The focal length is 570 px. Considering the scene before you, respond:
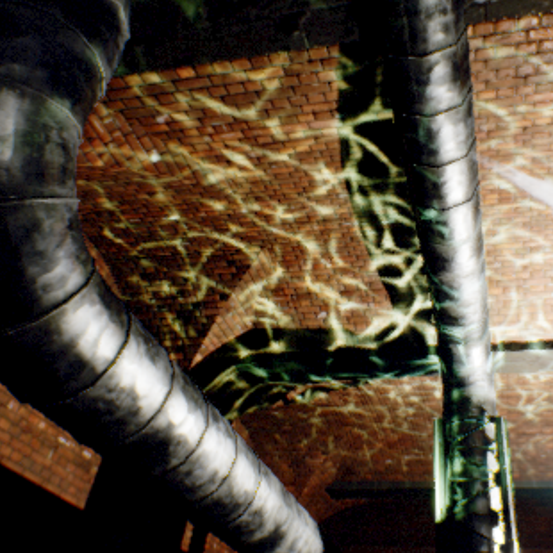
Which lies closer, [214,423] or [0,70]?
[0,70]

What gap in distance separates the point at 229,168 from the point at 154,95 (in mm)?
1094

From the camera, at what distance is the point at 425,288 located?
262 inches

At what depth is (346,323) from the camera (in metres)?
7.33

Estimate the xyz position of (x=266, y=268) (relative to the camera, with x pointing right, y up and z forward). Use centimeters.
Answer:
(-8, 11, 697)

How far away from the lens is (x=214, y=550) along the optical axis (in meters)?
9.69

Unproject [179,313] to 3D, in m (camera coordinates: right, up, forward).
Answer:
(-1.16, -0.43, 7.54)

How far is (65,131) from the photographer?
2656mm

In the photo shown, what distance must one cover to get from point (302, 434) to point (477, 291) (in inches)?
236

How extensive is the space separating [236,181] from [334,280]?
181 centimetres

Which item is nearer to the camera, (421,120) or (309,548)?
(421,120)

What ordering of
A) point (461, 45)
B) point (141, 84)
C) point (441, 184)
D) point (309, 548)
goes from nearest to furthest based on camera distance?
1. point (461, 45)
2. point (441, 184)
3. point (141, 84)
4. point (309, 548)

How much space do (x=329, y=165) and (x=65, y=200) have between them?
3281mm

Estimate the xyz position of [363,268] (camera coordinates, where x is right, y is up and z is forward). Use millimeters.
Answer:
(1043, 104, 6651)

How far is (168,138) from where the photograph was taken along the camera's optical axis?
17.8ft

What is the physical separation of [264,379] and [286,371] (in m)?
0.41

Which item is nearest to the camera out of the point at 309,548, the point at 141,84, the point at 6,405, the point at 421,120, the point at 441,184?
the point at 421,120

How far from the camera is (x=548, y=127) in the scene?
4.63m

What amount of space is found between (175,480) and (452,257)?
302cm

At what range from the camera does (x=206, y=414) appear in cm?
377

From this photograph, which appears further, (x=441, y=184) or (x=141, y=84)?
(x=141, y=84)

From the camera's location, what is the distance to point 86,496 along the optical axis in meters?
6.96

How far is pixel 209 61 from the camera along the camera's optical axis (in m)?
4.28
